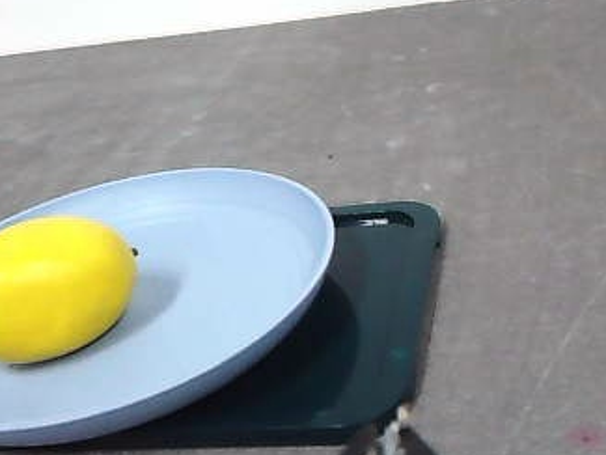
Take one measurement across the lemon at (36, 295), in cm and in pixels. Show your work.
Actual span ≈ 6.0 cm
Opposite edges: (36, 219), (36, 362)
Span in the image = 362 − 219 = 143 px
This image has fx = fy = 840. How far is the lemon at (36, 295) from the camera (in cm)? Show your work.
Distance = focal length × actual span / span in the image = 840 × 6.0 / 143 = 35.2 cm
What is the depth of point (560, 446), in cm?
28.9
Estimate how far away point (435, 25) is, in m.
0.689
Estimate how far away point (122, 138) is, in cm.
58.8
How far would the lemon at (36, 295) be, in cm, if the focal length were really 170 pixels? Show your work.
Distance = focal length × actual span / span in the image = 170 × 6.0 / 143 = 7.1 cm
